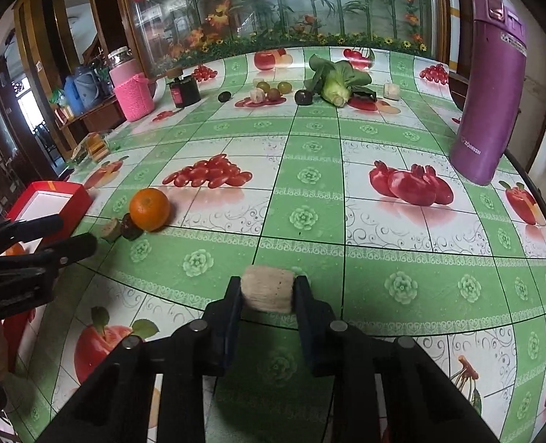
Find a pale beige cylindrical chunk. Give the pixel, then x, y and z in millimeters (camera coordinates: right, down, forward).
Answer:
(268, 289), at (-2, 32, 105)

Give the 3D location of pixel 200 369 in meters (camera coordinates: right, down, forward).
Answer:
(-0.023, 0.047, 0.058)

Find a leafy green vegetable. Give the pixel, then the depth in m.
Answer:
[337, 82], 0.282 m

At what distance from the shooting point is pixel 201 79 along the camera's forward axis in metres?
0.471

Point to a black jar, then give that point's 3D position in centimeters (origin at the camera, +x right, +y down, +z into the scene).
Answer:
(186, 90), at (-16.8, -26.0, 36.7)

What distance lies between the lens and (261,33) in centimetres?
91.1

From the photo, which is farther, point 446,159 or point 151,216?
point 446,159

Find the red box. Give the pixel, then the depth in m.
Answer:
(82, 202), 0.199 m

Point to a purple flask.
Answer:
[490,95]

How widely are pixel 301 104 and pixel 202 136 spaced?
0.154m

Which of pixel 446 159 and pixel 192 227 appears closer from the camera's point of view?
pixel 192 227

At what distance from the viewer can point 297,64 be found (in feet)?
1.348

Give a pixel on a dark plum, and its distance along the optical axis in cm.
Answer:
[303,97], 29.9 cm

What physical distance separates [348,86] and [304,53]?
0.193m

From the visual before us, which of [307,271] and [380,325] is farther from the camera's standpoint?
[307,271]

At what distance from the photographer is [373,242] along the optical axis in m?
0.141

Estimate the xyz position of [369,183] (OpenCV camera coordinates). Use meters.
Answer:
(0.082, -0.033, 0.179)

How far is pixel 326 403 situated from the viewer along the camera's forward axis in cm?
8.0

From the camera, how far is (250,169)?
0.206 m

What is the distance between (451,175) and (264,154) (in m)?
0.201

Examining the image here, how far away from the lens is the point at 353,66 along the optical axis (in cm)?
38.0

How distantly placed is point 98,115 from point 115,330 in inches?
65.32

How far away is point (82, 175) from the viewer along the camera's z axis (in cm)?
28.3
